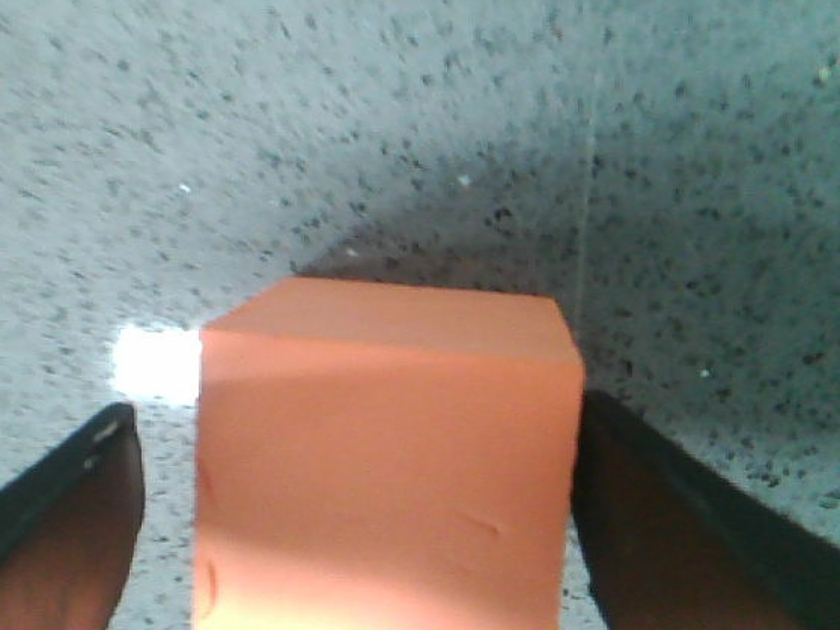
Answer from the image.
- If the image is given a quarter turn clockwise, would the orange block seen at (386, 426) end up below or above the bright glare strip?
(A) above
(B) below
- (B) below
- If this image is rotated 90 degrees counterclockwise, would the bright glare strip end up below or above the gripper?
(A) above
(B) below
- (B) below
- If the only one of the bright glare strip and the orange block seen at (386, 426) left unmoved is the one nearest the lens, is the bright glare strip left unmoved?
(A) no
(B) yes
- (A) no
